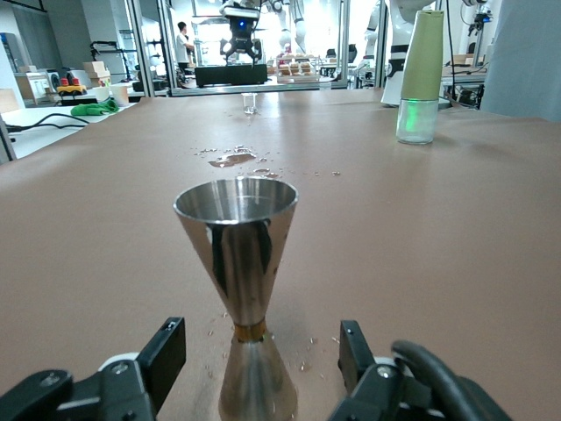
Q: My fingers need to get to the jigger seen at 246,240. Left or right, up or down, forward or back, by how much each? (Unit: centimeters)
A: 0.2 left, then 5.7 up, then 4.3 back
